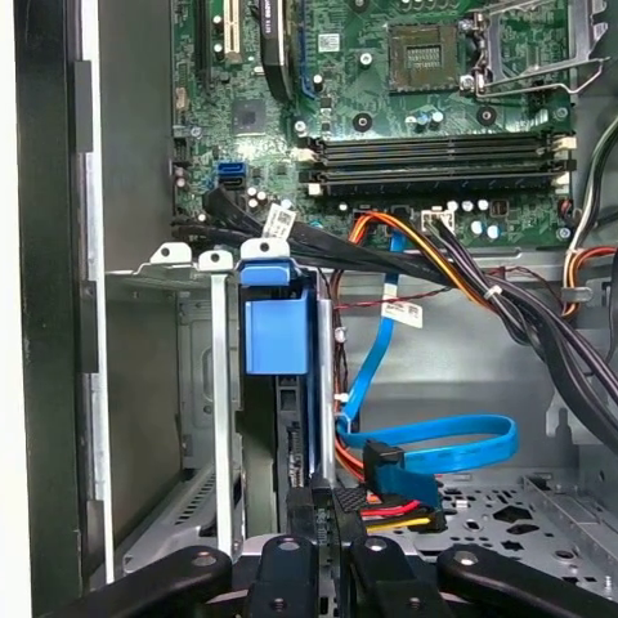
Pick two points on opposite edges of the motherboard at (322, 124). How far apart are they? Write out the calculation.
True size ~ 24.5 cm
Opposite edges: (174, 124), (572, 124)
Size in pixels = 572 - 174 = 398 px
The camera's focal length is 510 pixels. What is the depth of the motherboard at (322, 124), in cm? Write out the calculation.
Distance from the camera = focal length * true size / size in pixels = 510 * 24.5 / 398 = 31.4 cm
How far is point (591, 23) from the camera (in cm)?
28.0
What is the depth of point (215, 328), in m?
0.19
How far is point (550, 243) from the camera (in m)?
0.31
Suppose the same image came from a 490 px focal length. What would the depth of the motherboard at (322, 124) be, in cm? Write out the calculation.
Distance from the camera = focal length * true size / size in pixels = 490 * 24.5 / 398 = 30.2 cm
